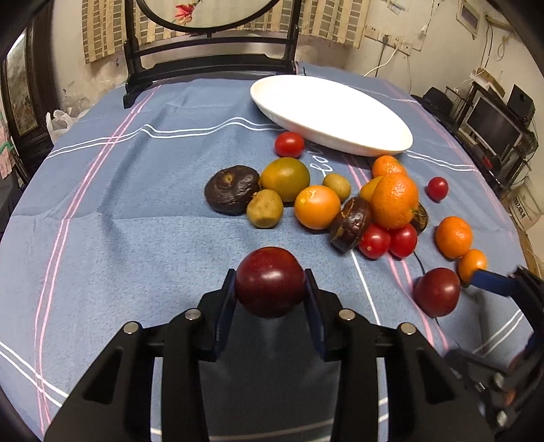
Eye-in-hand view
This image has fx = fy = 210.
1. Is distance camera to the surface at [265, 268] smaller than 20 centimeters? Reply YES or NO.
YES
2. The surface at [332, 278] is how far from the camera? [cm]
Maybe 14.3 centimeters.
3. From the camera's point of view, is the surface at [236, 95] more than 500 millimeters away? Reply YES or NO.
NO
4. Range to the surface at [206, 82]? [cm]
The surface at [206, 82] sits about 35.0 centimeters away.
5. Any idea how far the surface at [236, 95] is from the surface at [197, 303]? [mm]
It comes to 344 millimeters.
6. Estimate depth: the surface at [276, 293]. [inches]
I'd estimate 3.7 inches.
